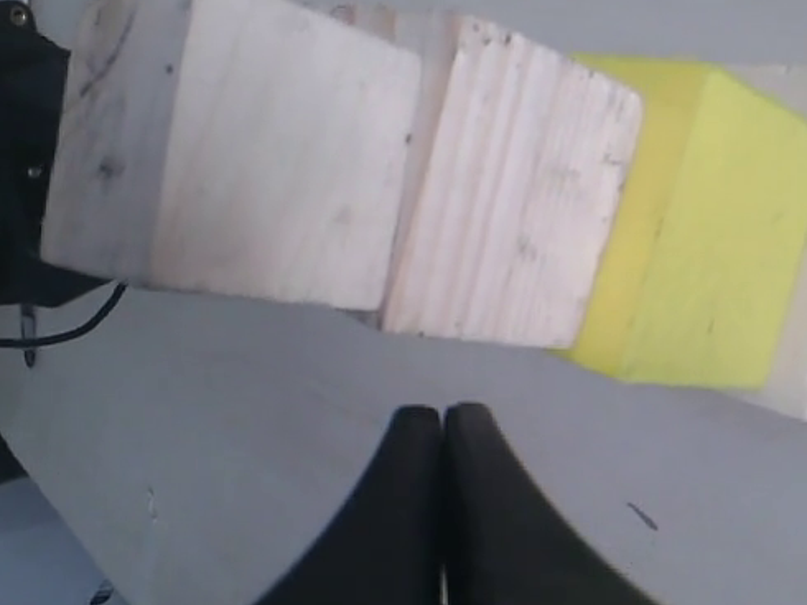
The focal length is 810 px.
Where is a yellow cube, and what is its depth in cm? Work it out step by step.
Position in the image: (700, 264)
Edge pixels: (689, 384), (708, 65)
Size in the image = √((708 - 689)² + (384 - 65)²) = 320 px
Physical size ≈ 6.5 cm
Depth = focal length · physical size / size in the image = 810 · 6.5 / 320 = 16.5 cm
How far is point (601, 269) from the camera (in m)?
0.151
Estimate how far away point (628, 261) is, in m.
0.151
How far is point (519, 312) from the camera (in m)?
0.137
